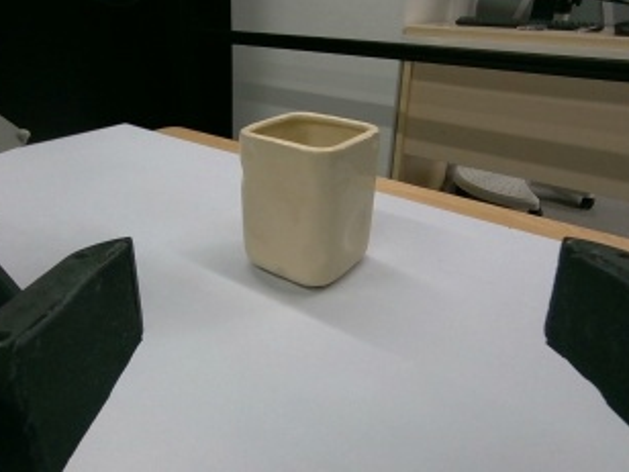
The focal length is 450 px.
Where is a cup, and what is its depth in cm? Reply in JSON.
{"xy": [309, 150], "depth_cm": 26.9}
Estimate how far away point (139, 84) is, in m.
1.581
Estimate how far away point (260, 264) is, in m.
0.334
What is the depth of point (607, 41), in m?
1.130
